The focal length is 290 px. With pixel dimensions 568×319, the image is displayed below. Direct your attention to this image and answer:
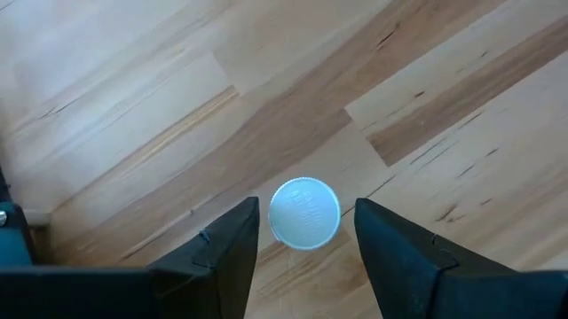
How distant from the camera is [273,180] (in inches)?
6.53

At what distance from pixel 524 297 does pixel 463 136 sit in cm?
13.6

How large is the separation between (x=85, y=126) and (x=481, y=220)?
0.245 meters

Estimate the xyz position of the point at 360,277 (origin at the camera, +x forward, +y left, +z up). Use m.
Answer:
(0.148, -0.039, -0.060)

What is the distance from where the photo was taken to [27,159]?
0.192 meters

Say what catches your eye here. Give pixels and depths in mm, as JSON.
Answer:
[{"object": "pale green medicine bottle", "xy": [303, 213], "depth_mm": 105}]

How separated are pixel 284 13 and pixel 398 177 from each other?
12.7 centimetres

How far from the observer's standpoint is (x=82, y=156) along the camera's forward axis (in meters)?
0.187

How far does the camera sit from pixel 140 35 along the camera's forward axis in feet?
0.658

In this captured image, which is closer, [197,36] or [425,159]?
[425,159]

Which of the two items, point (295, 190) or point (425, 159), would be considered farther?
point (425, 159)

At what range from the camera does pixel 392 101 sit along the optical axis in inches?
6.53

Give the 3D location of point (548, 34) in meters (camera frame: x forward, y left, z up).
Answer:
(0.162, -0.149, 0.073)

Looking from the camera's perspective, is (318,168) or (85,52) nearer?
(318,168)

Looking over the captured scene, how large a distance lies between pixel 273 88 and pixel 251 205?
0.101 m

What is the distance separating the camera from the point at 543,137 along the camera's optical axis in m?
0.151

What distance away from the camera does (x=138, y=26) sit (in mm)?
202

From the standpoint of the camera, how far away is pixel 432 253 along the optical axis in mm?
65
